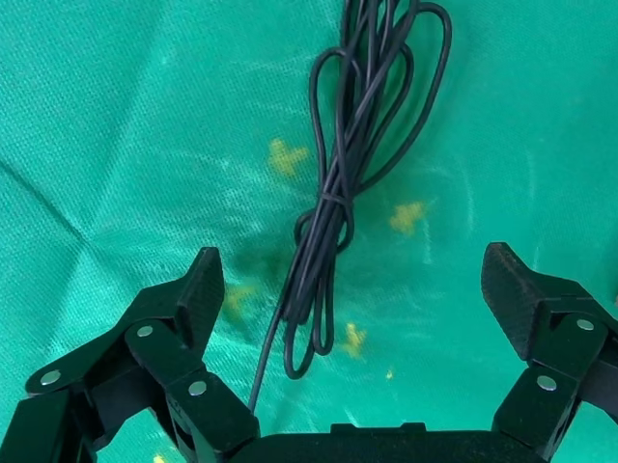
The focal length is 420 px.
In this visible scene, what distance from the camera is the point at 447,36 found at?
6.05 inches

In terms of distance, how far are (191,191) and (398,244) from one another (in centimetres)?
8.5

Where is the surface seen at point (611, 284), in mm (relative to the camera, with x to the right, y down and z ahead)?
(149, 26, 199)

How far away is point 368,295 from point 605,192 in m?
0.119

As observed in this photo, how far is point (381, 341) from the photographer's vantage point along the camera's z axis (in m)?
0.186

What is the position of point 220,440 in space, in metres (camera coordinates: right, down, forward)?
(-0.015, 0.035, 0.071)

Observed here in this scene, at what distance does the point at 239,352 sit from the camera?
17.6 cm

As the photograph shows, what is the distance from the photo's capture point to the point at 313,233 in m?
0.156

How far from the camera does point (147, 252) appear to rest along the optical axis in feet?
0.523

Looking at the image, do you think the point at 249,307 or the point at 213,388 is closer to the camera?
the point at 213,388

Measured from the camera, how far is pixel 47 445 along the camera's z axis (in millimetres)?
73

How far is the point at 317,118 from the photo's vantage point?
15.4 cm

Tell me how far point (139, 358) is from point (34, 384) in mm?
21

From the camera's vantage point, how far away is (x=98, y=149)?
5.83 inches

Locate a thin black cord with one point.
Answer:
[339, 203]

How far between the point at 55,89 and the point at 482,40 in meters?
0.154

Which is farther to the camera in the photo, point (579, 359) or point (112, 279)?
point (112, 279)

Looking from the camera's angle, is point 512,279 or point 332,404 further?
point 332,404
